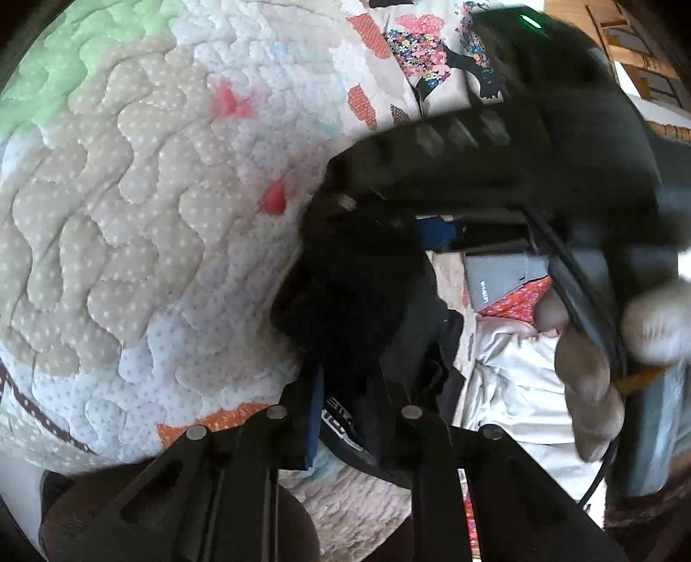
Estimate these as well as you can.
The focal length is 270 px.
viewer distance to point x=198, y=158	0.084 m.
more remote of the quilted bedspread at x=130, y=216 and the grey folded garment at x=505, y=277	The grey folded garment.
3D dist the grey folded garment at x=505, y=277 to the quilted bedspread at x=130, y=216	0.748 m.
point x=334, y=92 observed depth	0.182 m.
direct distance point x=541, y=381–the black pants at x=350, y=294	0.851 m.
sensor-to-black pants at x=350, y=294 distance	0.139 m.
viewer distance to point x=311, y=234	0.131 m.
